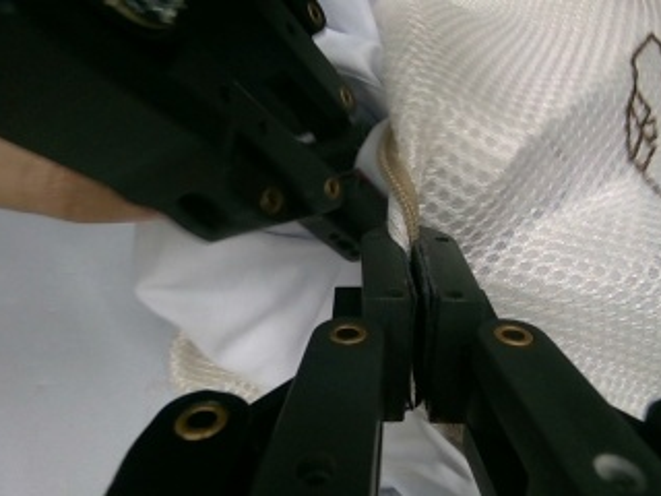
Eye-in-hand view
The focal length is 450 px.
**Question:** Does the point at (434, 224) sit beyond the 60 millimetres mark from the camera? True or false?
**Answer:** true

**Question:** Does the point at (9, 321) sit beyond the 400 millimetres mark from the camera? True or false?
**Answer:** false

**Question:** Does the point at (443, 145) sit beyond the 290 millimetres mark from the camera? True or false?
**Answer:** false

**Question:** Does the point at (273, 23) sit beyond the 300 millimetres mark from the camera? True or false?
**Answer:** false

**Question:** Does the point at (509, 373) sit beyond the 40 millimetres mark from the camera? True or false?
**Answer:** true

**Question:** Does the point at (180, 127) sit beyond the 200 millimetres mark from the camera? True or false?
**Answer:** false

